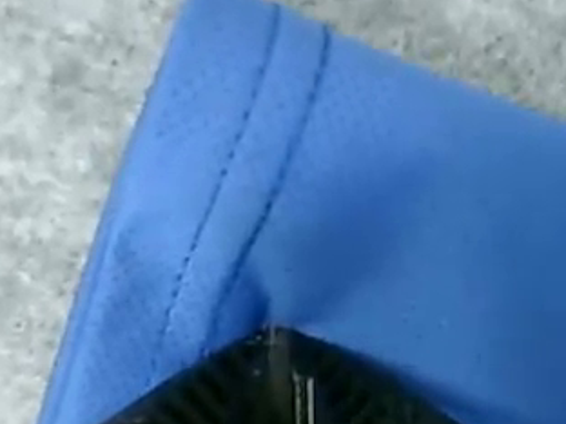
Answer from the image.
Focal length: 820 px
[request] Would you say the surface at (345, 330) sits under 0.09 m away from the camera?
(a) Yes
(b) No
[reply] b
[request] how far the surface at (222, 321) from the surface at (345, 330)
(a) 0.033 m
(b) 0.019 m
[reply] b
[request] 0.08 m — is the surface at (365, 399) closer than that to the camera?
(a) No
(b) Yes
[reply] a
